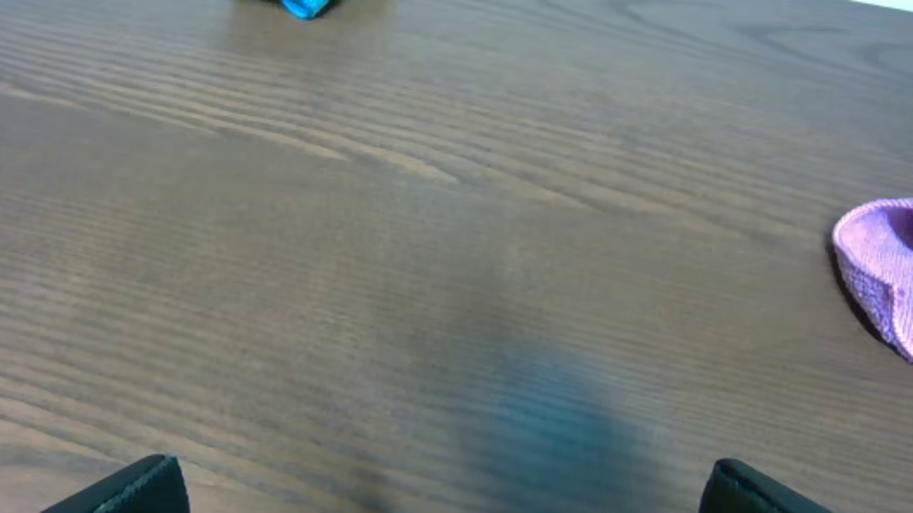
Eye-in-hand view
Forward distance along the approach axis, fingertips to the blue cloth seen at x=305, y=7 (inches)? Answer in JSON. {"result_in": 13.8}
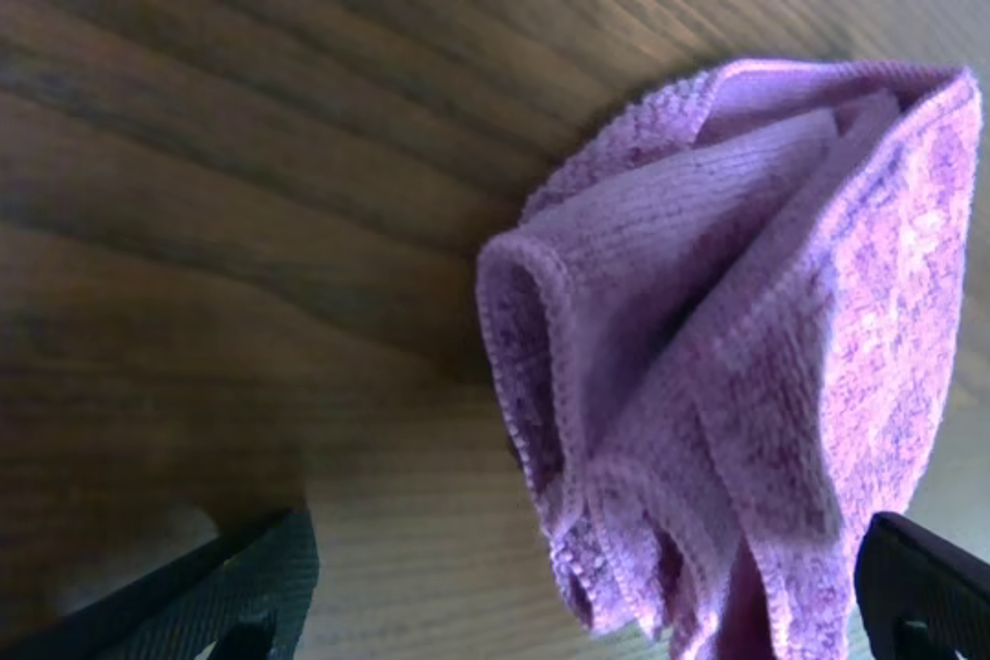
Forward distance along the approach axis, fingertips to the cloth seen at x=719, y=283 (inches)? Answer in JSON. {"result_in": 1.4}
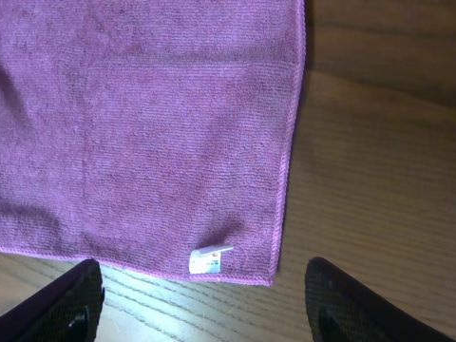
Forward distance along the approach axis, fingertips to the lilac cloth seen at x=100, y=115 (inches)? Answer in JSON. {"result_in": 5.4}
